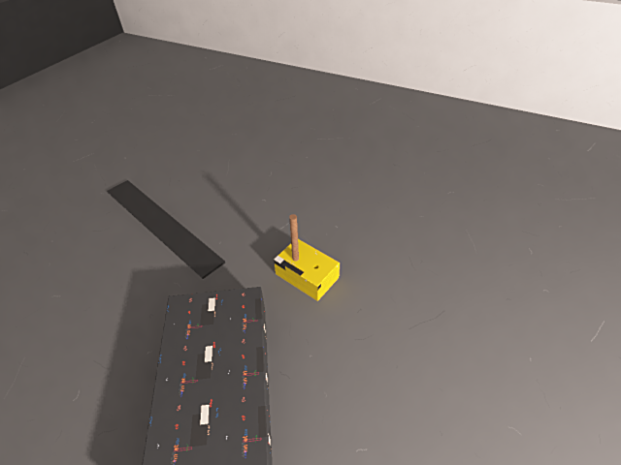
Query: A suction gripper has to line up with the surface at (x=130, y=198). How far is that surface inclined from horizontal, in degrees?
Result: 0
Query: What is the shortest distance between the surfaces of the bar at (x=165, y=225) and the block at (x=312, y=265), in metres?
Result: 0.06
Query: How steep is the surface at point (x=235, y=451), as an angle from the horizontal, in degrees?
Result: 0
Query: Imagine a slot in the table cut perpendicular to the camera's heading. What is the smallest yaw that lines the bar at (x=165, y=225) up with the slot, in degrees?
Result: 43
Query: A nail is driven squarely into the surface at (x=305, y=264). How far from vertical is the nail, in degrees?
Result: 0
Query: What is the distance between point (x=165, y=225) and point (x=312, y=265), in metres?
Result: 0.21
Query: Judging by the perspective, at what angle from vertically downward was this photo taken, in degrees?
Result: 44
